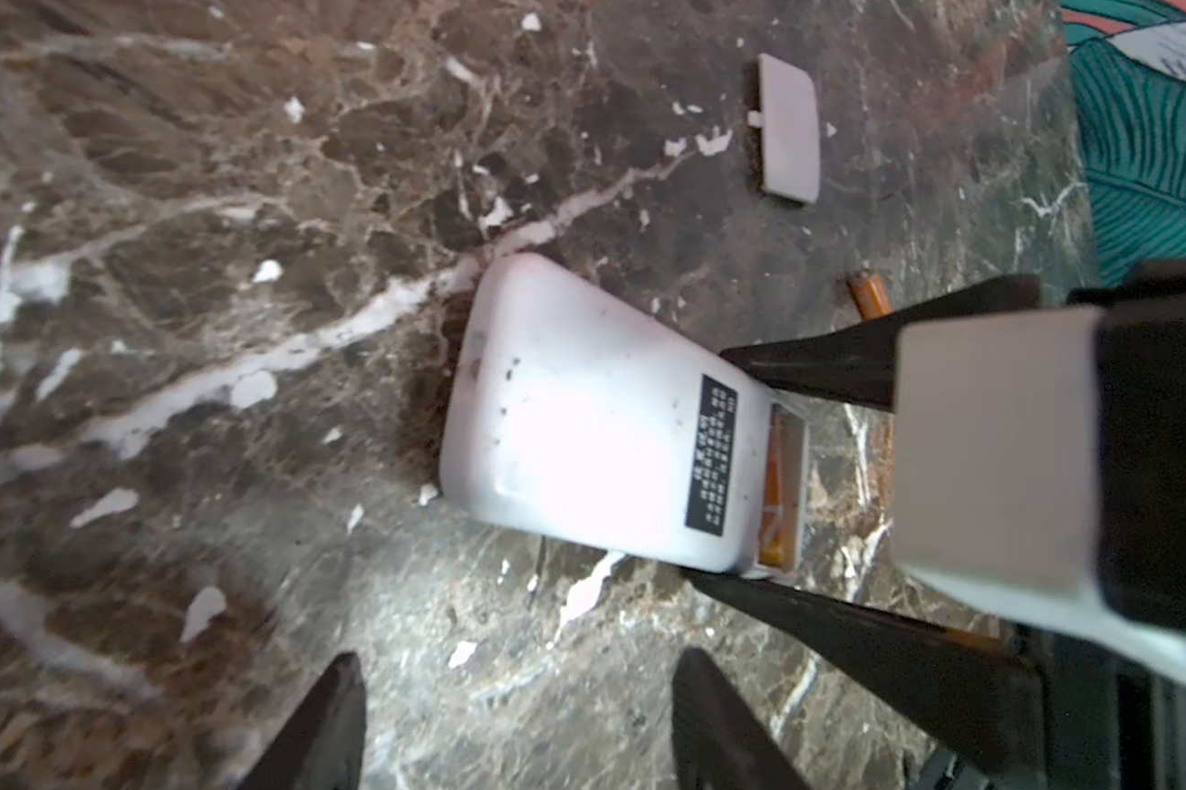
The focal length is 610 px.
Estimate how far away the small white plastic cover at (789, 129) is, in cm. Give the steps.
Real size ≈ 4.9 cm
Endpoints: (787, 62), (793, 198)
Apparent size = √((793 - 787)² + (198 - 62)²) = 136 px
Distance from the camera = focal length · real size / apparent size = 610 · 4.9 / 136 = 22.0 cm
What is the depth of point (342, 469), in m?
0.121
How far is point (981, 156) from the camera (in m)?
0.374
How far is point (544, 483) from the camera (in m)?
0.126
